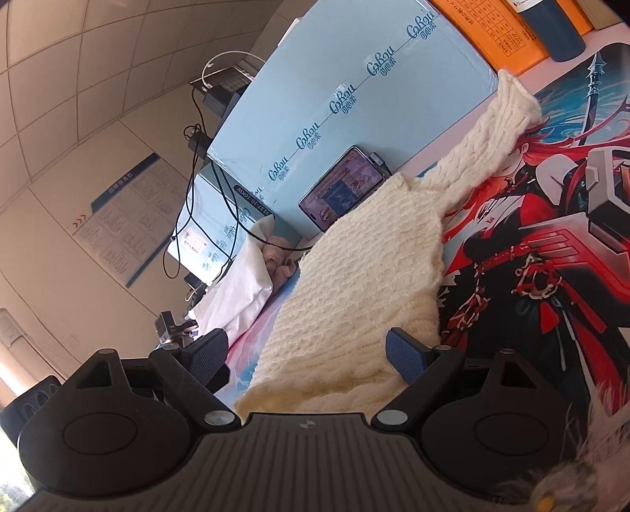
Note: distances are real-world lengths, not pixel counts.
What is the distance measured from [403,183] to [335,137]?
174 mm

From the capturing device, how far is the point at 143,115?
2540 mm

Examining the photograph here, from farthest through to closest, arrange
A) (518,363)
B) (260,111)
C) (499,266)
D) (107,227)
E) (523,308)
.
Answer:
1. (107,227)
2. (260,111)
3. (499,266)
4. (523,308)
5. (518,363)

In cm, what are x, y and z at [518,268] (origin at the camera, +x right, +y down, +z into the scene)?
(11.7, 0.3, 13.0)

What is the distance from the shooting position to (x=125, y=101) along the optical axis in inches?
87.66

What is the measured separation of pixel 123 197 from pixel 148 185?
0.27 metres

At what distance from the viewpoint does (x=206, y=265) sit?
0.89 metres

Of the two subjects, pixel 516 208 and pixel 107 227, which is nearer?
pixel 516 208

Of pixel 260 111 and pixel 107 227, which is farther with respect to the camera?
pixel 107 227

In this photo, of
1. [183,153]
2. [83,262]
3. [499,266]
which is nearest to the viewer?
[499,266]

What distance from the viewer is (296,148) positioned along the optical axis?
0.47 m

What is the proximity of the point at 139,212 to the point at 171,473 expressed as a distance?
2.65 m

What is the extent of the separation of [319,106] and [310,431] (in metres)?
0.45

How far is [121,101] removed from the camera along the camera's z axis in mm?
2171

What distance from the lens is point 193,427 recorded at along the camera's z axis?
0.05 meters

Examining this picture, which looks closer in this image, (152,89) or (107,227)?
(107,227)

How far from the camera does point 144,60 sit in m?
1.96

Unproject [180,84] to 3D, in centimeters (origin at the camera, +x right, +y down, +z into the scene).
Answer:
(-154.1, -220.4, 292.1)

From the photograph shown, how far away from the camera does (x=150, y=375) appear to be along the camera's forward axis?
7.6 cm

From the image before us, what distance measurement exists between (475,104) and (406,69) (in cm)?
11.4

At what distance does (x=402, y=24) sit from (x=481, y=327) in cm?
40.1

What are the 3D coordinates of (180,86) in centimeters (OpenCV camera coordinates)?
(-155.2, -220.4, 294.9)

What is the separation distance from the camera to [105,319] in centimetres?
180.3
